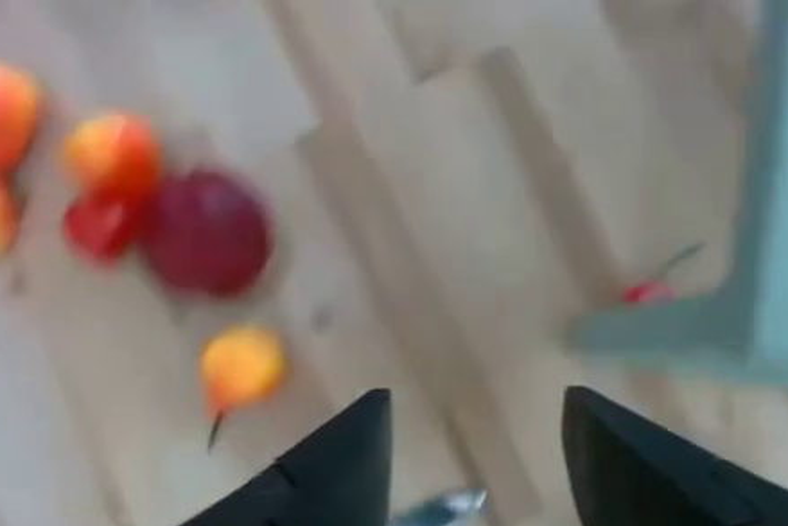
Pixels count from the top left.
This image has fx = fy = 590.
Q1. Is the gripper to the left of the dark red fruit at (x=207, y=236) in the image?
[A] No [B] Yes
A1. A

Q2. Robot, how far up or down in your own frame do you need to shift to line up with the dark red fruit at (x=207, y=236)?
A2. 0.013m up

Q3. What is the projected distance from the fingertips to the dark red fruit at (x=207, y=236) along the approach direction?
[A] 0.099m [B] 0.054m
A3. A

